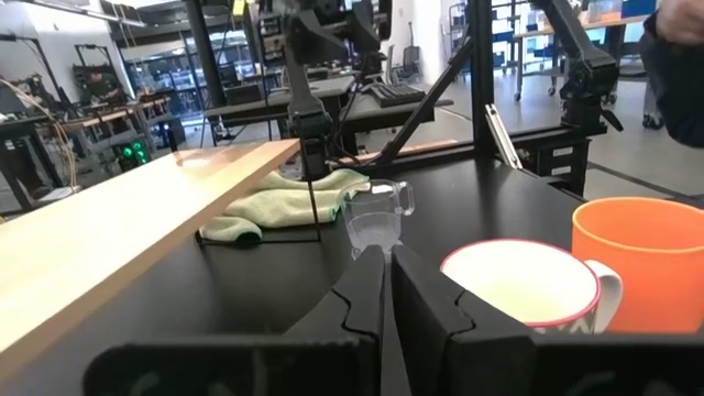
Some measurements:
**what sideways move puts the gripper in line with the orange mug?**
The left/right gap between the gripper fingers and the orange mug measures 225 mm right.

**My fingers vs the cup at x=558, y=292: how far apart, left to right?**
Measured sideways from the fingers, the position of the cup at x=558, y=292 is 96 mm right.

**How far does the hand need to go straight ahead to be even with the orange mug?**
The along-axis distance from the fingertips to the orange mug works out to 170 mm.

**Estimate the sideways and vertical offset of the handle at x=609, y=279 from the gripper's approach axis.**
Aligning the claw with the handle at x=609, y=279 in the gripper's own frame takes 143 mm right and 61 mm down.

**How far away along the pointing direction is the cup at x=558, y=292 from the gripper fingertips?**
Projected onto the approach axis, the distance from the fingertips to the cup at x=558, y=292 comes to 62 mm.

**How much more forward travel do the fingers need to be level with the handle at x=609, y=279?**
The remaining forward travel before the fingers are even with the handle at x=609, y=279 is 87 mm.

